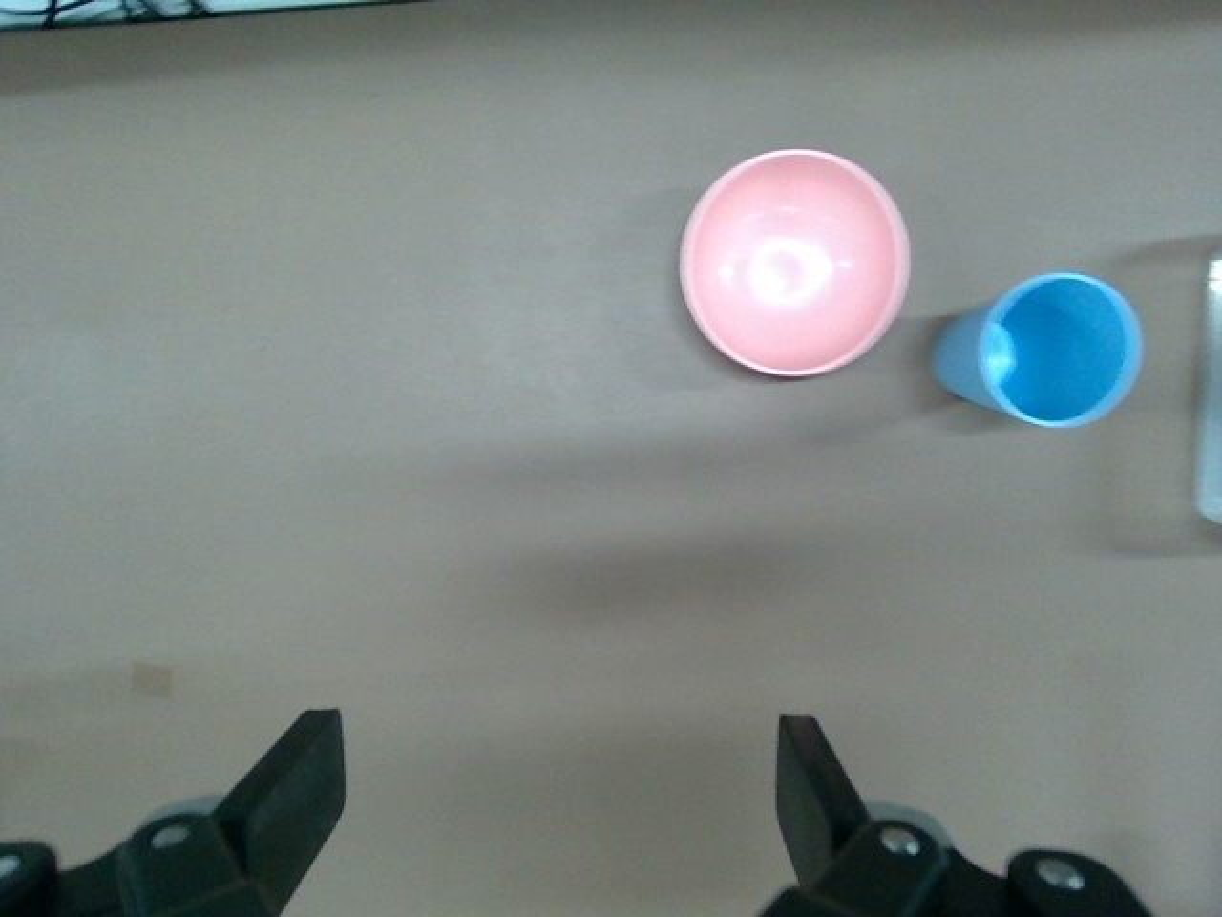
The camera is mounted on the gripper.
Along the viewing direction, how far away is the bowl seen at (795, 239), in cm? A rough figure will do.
48 cm.
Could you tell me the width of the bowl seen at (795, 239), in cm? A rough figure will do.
14 cm.
